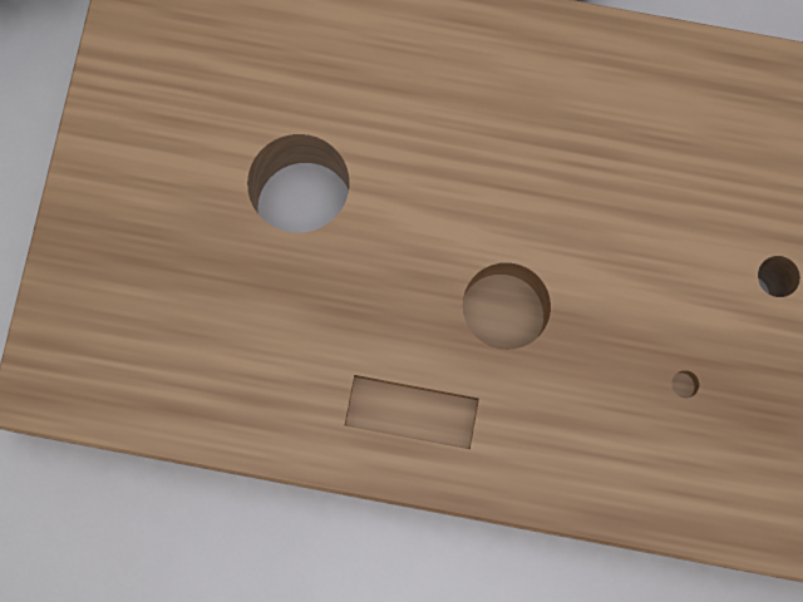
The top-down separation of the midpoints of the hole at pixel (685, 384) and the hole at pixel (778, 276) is 3.1 centimeters.
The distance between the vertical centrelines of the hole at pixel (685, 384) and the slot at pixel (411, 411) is 5.8 centimeters.
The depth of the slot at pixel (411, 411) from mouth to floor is 0.5 centimeters.
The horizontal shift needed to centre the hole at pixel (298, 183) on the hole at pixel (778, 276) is 10.5 centimeters.
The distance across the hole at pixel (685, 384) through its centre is 0.6 centimeters.
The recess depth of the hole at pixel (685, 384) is 0.4 centimeters.
